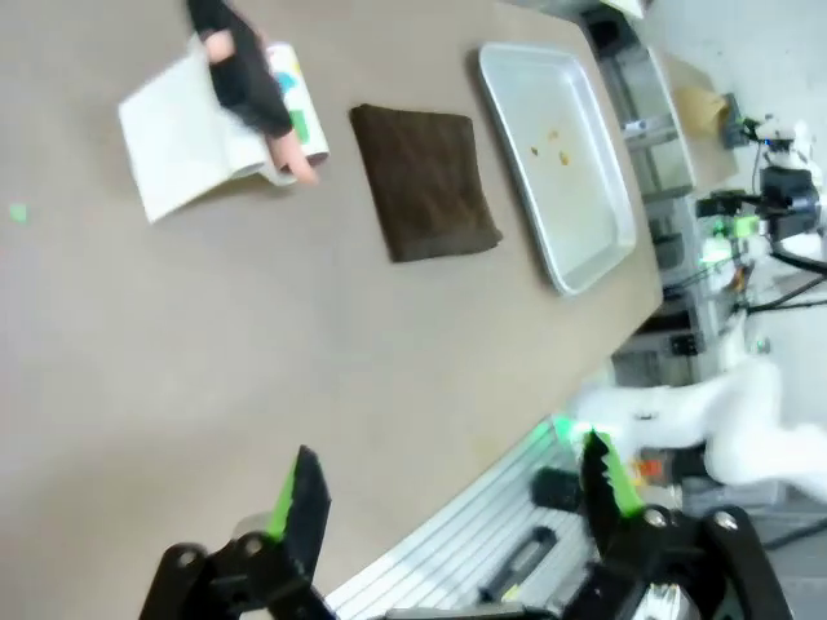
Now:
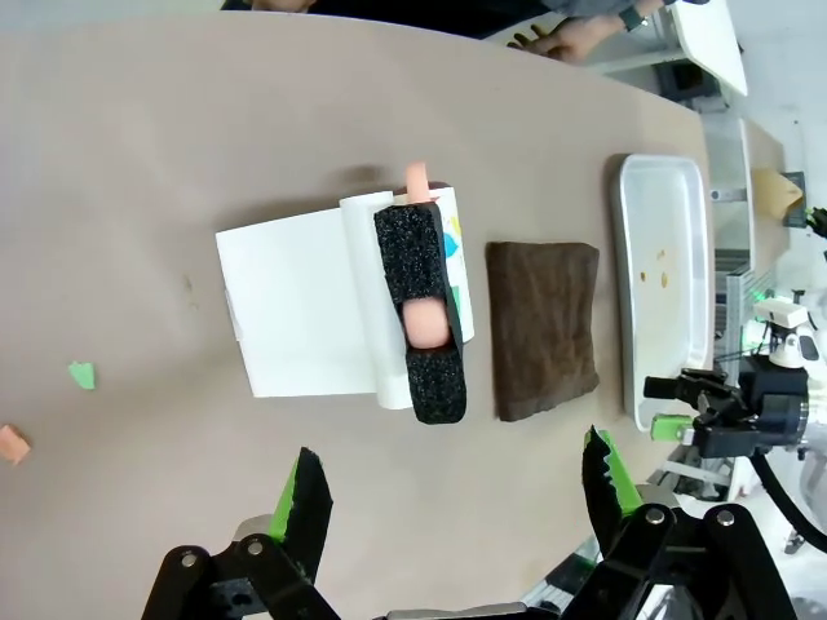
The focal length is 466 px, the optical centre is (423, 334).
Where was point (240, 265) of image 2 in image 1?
[134, 123]
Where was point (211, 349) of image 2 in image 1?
[115, 190]
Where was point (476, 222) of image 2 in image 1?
[336, 93]
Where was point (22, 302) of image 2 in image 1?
out of view
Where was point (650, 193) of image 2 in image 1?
[526, 81]
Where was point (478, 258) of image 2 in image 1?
[344, 121]
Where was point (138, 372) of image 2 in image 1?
[60, 210]
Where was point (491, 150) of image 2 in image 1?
[342, 43]
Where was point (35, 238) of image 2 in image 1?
out of view
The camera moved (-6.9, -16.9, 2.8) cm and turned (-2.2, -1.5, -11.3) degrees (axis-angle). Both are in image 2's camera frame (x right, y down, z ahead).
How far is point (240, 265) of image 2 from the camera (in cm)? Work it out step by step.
Same point in image 1: (134, 123)
Lens distortion: too large to triangulate
Estimated depth ≈ 25.1 cm
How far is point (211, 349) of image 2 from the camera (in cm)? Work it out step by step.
Same point in image 1: (115, 190)
Lens distortion: too large to triangulate
Estimated depth ≈ 25.7 cm
